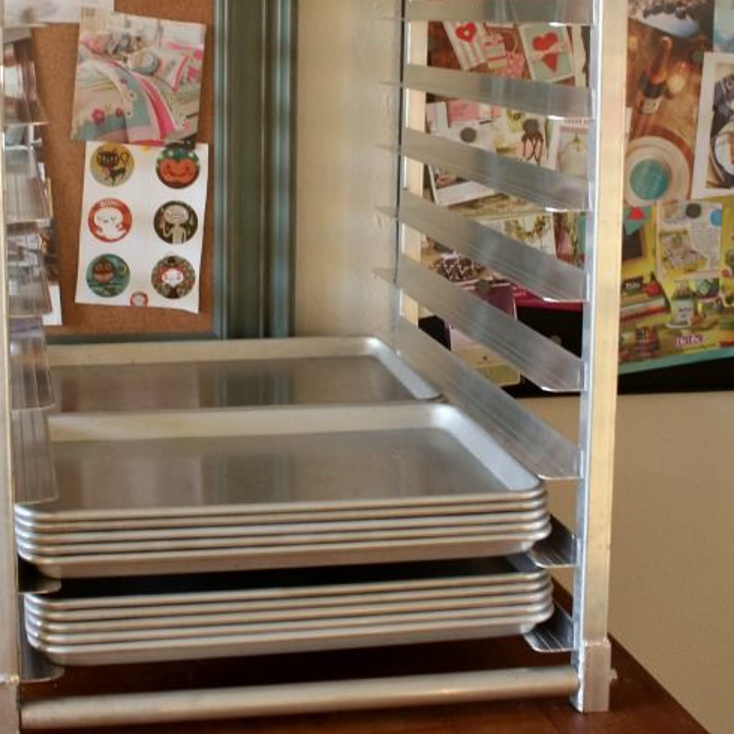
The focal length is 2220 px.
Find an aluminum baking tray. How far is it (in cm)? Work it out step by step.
Location: (277, 532)
Opposite edges: (21, 537), (543, 519)
Span in pixels = √((543 - 21)² + (537 - 519)²) = 522 px
Actual span ≈ 44.6 cm
Distance from the camera = focal length · actual span / span in pixels = 2220 · 44.6 / 522 = 189.7 cm
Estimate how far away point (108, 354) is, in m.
2.38
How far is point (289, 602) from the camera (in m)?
1.89
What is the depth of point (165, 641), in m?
1.87
